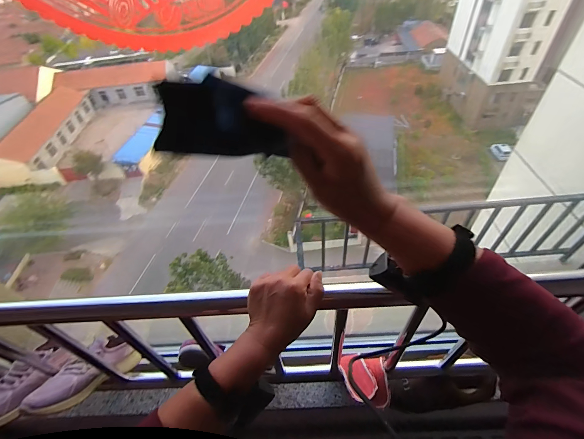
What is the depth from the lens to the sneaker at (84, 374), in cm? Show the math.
Edges: (24, 411), (129, 345)
Real size across the line of sight ≈ 27.4 cm
Size in the image = √((129 − 24)² + (411 − 345)²) = 124 px
Focal length ≈ 300 px
Depth = focal length × real size ÷ size in the image = 300 × 27.4 ÷ 124 = 66.3 cm
